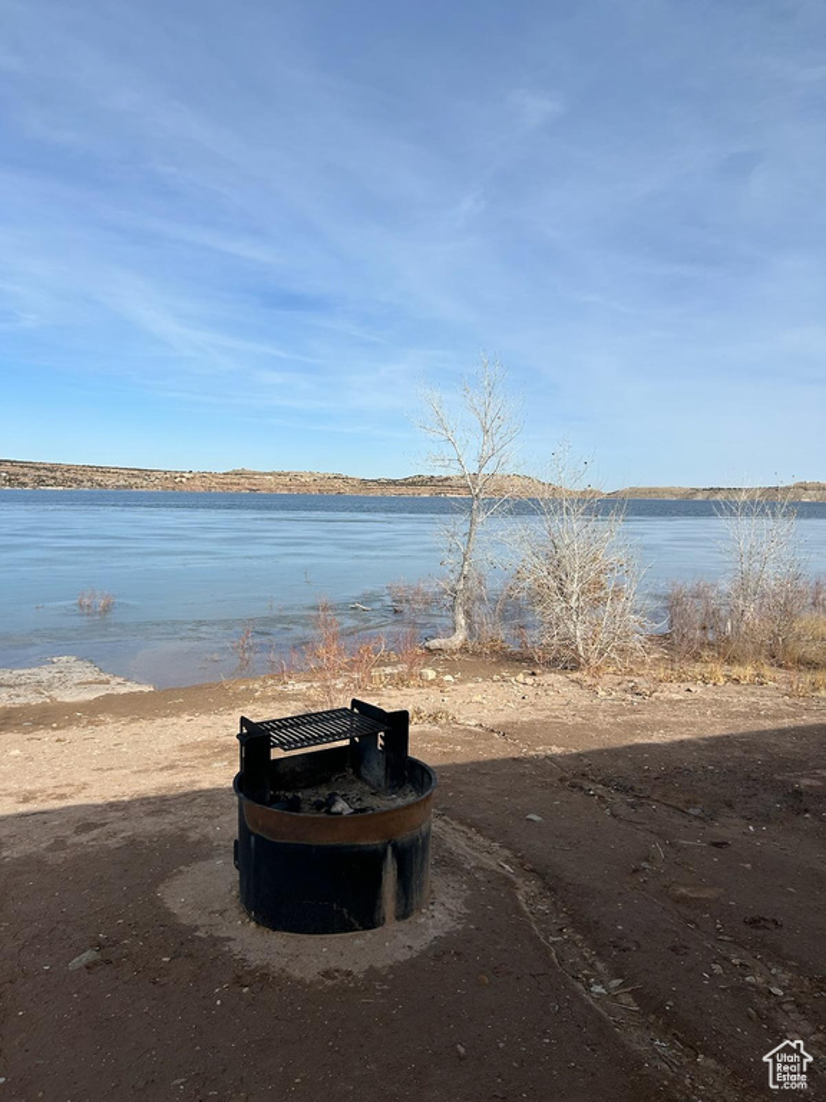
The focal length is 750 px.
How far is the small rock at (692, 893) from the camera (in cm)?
443.2
